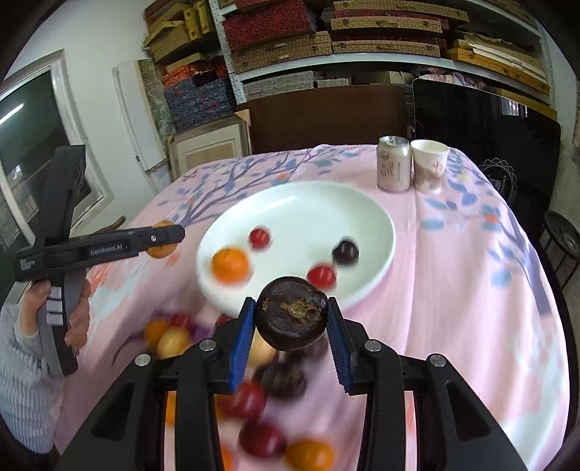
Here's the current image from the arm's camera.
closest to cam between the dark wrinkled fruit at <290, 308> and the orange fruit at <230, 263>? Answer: dark wrinkled fruit
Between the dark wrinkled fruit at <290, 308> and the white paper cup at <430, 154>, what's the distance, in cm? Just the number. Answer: 33.8
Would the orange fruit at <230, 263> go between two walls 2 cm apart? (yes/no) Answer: No.
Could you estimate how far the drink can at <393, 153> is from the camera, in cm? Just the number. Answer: 31.6
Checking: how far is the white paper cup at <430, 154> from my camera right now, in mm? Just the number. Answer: 288
